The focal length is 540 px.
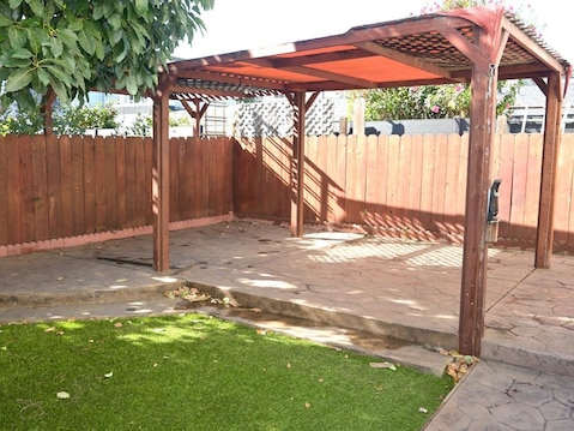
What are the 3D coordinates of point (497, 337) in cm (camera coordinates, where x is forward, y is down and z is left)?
(441, 99, -171)

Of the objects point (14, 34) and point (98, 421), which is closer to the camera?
point (14, 34)

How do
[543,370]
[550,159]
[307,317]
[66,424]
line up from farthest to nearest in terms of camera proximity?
[550,159], [307,317], [543,370], [66,424]

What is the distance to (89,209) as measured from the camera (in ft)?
28.7

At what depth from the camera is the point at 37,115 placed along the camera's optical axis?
32.1 feet

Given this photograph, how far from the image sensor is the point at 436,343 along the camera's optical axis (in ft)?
15.0

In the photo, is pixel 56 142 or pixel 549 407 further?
pixel 56 142

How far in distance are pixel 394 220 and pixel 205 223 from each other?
12.6 feet

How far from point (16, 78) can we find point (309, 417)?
2504 millimetres

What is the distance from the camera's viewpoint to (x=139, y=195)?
9593 mm

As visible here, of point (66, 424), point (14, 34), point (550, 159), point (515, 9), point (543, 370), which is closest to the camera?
point (14, 34)

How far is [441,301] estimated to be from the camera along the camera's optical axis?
5495 millimetres

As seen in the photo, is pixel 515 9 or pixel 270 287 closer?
pixel 270 287

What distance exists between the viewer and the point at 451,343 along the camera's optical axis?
450cm

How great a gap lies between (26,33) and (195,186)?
812 cm

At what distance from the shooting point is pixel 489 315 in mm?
5013

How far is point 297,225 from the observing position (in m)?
9.57

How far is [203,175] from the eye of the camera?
10.9m

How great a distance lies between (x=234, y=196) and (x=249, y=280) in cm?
551

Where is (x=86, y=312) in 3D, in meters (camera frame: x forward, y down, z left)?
(5.41, 0.98, 2.01)

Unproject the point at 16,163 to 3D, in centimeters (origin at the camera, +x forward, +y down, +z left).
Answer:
(770, -74, 389)

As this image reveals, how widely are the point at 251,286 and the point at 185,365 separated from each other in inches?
79.0

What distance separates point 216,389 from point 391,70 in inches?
193
